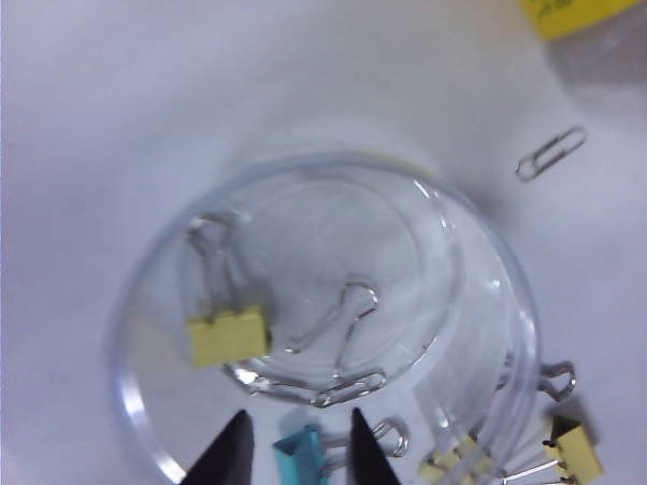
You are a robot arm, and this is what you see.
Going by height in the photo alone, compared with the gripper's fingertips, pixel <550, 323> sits higher.
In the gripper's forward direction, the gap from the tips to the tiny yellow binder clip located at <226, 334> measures 0.055 metres.
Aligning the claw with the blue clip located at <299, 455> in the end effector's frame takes 0.010 metres left and 0.082 metres down.
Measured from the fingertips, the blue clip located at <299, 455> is 0.095 metres away.
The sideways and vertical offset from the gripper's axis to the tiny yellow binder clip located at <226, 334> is 0.033 metres left and 0.033 metres down.
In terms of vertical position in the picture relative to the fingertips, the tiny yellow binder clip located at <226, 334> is further up.
